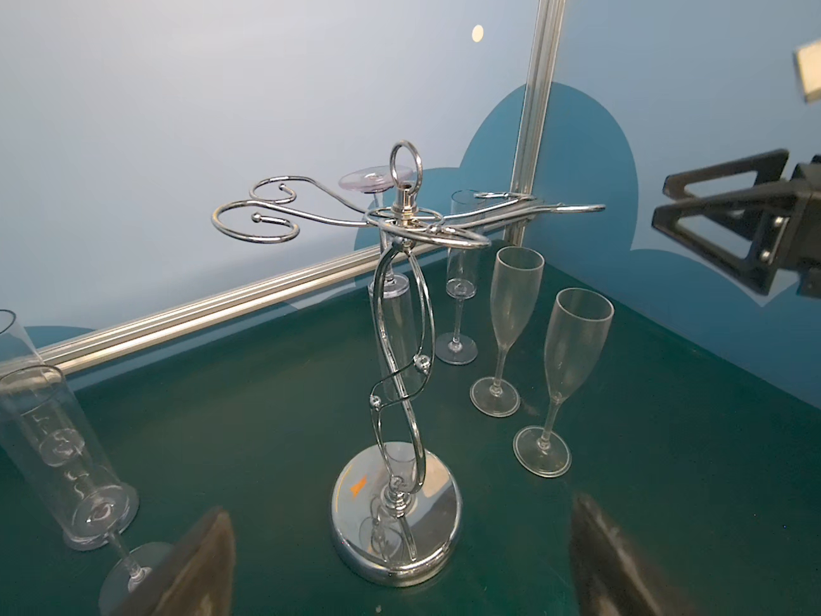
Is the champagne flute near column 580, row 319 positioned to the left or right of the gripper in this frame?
right

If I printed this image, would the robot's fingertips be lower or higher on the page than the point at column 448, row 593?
higher

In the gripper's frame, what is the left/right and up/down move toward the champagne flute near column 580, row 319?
177 millimeters right, then 124 millimeters down

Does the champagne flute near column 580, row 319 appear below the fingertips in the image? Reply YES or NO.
NO

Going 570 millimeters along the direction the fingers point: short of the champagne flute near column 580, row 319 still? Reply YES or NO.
NO

